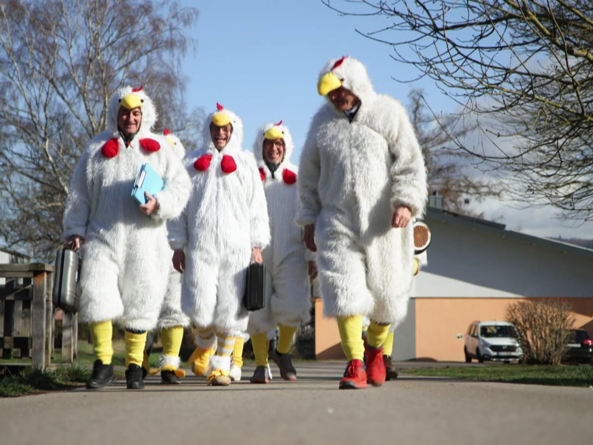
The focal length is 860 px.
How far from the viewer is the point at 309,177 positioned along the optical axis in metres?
6.72

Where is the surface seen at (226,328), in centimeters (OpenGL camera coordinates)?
(-61, -92, -753)

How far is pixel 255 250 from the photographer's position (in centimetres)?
785

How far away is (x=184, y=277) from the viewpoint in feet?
25.0

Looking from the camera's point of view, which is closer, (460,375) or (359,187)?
(359,187)

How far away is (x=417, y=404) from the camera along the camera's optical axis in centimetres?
470

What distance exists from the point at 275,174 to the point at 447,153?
33.6 m

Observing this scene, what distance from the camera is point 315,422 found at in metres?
3.98

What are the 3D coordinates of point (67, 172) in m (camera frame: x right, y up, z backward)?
(-8.27, 1.82, -31.19)

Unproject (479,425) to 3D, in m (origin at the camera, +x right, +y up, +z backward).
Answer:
(0.80, -0.89, -3.78)

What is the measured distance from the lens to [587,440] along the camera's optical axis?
339cm

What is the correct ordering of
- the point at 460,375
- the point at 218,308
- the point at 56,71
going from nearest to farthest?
the point at 218,308 < the point at 460,375 < the point at 56,71

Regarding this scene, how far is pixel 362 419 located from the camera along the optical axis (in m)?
4.05

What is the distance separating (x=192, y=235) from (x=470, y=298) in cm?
2467

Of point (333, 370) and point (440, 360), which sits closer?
point (333, 370)

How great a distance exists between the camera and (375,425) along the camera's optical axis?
3838 millimetres

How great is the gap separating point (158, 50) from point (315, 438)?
28.3m

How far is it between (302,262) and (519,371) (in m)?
4.75

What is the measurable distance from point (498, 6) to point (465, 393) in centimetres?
549

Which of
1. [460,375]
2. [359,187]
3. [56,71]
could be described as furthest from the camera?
[56,71]

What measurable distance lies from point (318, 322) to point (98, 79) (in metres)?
11.7

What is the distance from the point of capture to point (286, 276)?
27.4 feet
